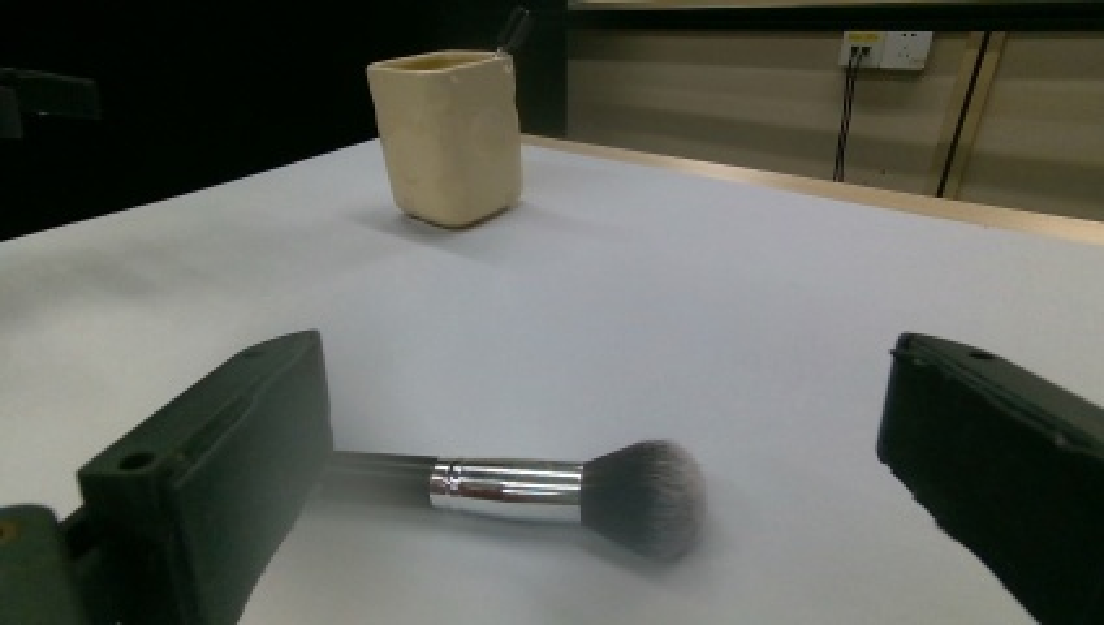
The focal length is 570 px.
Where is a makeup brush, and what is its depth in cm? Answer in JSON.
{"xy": [631, 493], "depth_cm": 16.8}
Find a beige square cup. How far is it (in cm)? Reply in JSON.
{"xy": [443, 92], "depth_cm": 35.7}
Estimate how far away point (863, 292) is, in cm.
29.8
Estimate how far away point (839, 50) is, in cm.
126.8
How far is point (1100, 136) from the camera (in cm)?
109.1
